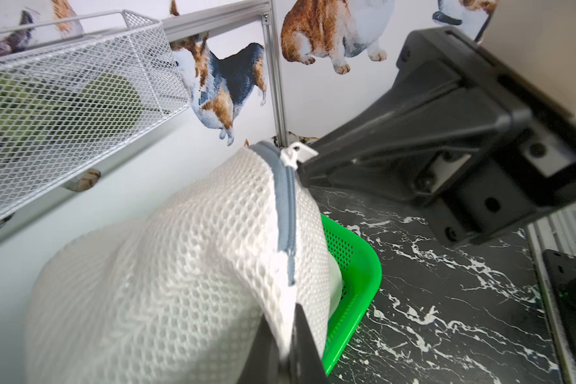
How far is the zipper located at (286, 209) from the end of the gripper fingers?
=> 4.3cm
